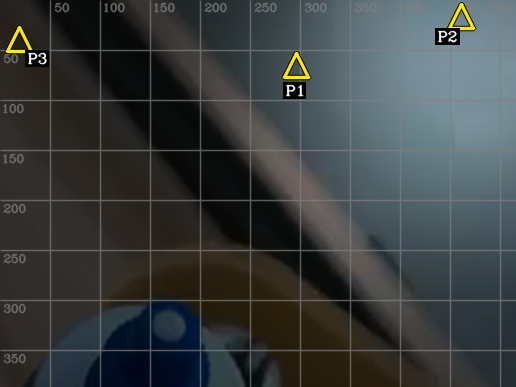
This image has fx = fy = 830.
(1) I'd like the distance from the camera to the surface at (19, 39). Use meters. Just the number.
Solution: 0.32
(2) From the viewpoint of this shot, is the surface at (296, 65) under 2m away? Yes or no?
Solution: yes
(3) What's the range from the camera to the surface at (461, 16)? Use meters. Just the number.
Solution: 1.55
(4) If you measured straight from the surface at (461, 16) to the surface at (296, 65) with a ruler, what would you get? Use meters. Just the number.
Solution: 0.32
